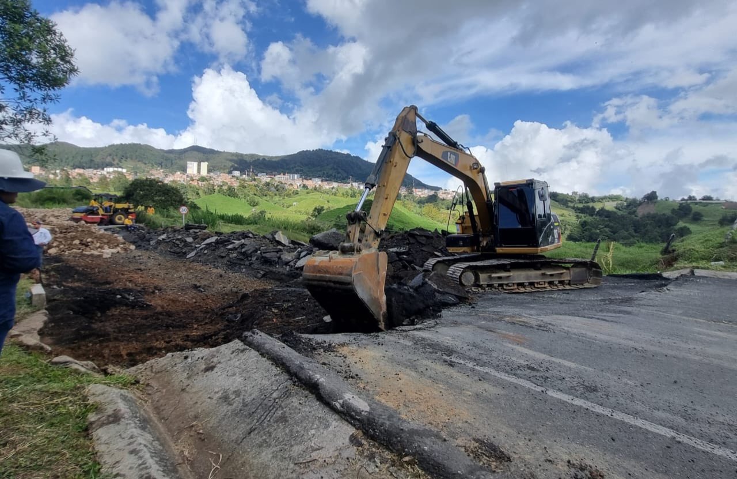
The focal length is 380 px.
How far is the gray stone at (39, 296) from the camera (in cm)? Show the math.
Endpoints: (37, 283), (39, 309)
Actual size: about 40.5 cm
Apparent size = sqrt((39 - 37)^2 + (309 - 283)^2) = 26 px
Distance from the camera = focal length * actual size / apparent size = 380 * 40.5 / 26 = 591.9 cm
